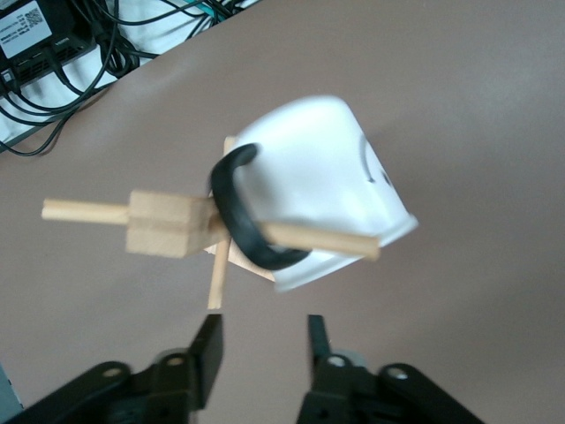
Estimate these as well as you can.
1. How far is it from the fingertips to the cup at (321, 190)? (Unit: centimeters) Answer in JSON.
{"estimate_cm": 8.1}
